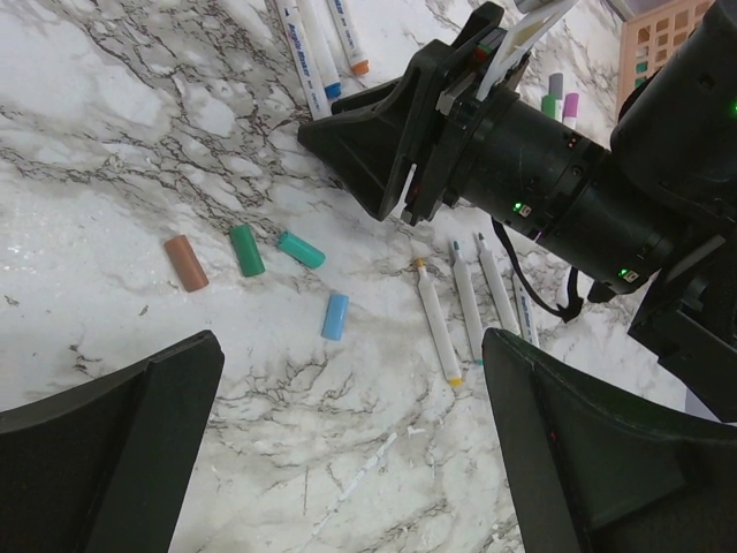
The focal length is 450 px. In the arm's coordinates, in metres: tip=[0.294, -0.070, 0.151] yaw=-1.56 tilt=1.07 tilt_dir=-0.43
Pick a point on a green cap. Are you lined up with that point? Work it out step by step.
Green cap: at (242, 236)
Spot straight below the gripper: (210, 323)
Gap right in the picture ≈ 0.016 m
Gap up in the picture ≈ 0.050 m
Picture right, in the arm's axes = (cos(yaw), sin(yaw)) = (cos(-1.56), sin(-1.56)) = (0.011, -1.000)
Picture up, in the arm's axes = (-sin(yaw), cos(yaw)) = (1.000, 0.011)
Move = gap right · picture right + gap up · picture up = 0.016 · (0.011, -1.000) + 0.050 · (1.000, 0.011) = (0.050, -0.015) m
New position = tip + move = (0.294, -0.070) + (0.050, -0.015) = (0.344, -0.085) m
Distance to move = √(0.050² + (-0.015)²) = 0.052 m
Lined up (within 0.02 m)? 0.052 ≥ 0.02, so no
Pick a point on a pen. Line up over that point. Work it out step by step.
Pen: at (462, 273)
Spot straight below the gripper: (210, 323)
Gap right in the picture ≈ 0.207 m
Gap up in the picture ≈ 0.035 m
Picture right, in the arm's axes = (cos(yaw), sin(yaw)) = (cos(-1.56), sin(-1.56)) = (0.011, -1.000)
Picture up, in the arm's axes = (-sin(yaw), cos(yaw)) = (1.000, 0.011)
Move = gap right · picture right + gap up · picture up = 0.207 · (0.011, -1.000) + 0.035 · (1.000, 0.011) = (0.037, -0.207) m
New position = tip + move = (0.294, -0.070) + (0.037, -0.207) = (0.331, -0.277) m
Distance to move = √(0.037² + (-0.207)²) = 0.210 m
Lined up to begin with (within 0.02 m)? 0.210 ≥ 0.02, so no
